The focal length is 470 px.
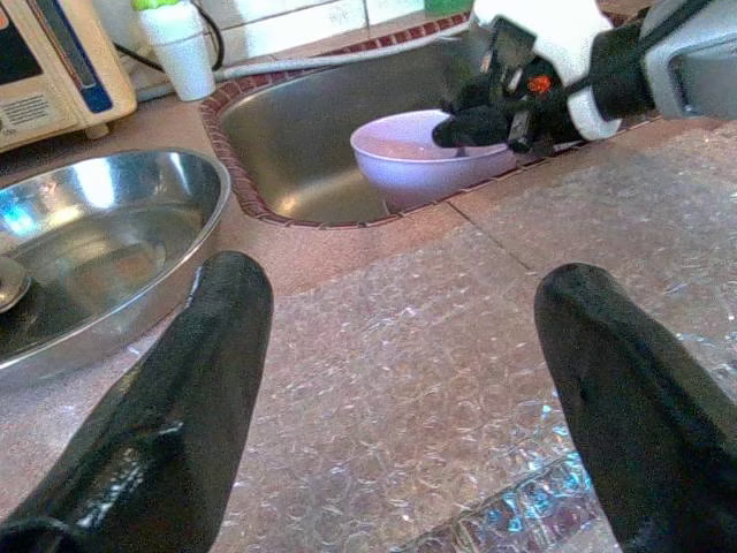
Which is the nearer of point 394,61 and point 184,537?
point 184,537

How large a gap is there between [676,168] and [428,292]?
0.153 m

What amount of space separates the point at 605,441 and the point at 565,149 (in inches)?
9.32

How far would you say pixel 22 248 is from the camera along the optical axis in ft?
0.869

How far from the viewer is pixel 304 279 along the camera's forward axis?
0.221 meters

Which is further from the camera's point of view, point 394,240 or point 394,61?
point 394,61

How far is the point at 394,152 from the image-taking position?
0.427 m

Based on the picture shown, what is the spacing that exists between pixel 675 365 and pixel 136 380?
75mm

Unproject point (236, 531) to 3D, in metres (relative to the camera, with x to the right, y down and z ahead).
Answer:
(-0.040, 0.075, 0.137)

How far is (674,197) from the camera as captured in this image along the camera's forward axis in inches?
8.71

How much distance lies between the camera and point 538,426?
14.7 centimetres

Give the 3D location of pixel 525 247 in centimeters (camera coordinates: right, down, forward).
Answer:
(7.1, -1.5, 21.4)

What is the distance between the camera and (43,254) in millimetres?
266

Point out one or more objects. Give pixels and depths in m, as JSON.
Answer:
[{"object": "bubble wrap", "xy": [438, 393], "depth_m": 0.162}]

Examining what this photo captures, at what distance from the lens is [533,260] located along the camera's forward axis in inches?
8.08

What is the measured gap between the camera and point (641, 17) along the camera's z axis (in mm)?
208

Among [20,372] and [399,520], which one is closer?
[399,520]

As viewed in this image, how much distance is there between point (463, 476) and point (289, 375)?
74 millimetres
